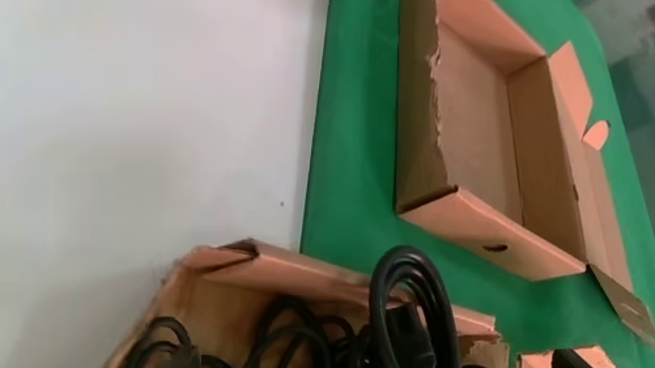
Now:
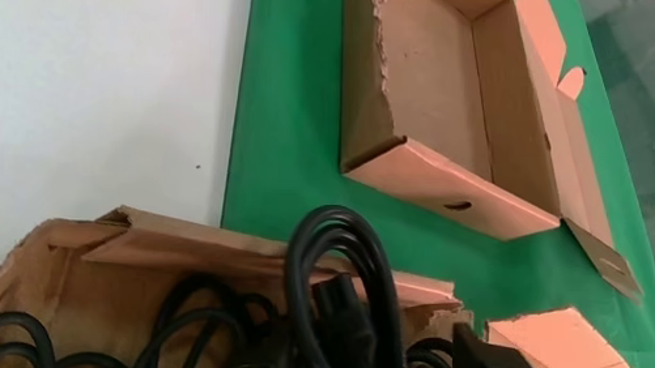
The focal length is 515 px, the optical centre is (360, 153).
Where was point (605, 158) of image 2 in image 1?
[627, 207]
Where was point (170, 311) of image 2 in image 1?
[265, 326]
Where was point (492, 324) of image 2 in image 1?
[524, 357]
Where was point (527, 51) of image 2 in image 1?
[558, 107]
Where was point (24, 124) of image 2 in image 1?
[156, 165]
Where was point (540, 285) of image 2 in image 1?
[565, 324]
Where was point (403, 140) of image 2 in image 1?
[454, 189]
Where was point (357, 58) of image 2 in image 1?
[413, 112]
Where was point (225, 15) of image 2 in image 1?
[303, 72]
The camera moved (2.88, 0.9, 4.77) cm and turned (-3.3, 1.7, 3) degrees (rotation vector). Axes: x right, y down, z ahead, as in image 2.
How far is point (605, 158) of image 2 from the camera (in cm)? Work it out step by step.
Match in image 1: (627, 207)
Lens distortion: small
Without the rotation = (627, 207) rotated by (3.3, -1.7, -3) degrees = (609, 163)
Shift in y = 163 - 158 = 5 px, too small to triangulate
Depth ~ 71.8 cm
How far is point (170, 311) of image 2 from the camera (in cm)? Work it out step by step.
Match in image 1: (265, 326)
Lens distortion: small
Without the rotation = (265, 326) rotated by (3.3, -1.7, -3) degrees = (259, 299)
Shift in x = 259 - 170 = 89 px
Pixels from centre = 259 - 360 = -101 px
Depth = (focal length * move right - pixels from centre * move ahead) / shift = (515 * 2.88 - (-101) * 4.77) / 89 = (1483.2 - (-481.77)) / 89 = 1964.97 / 89 = 22.1 cm
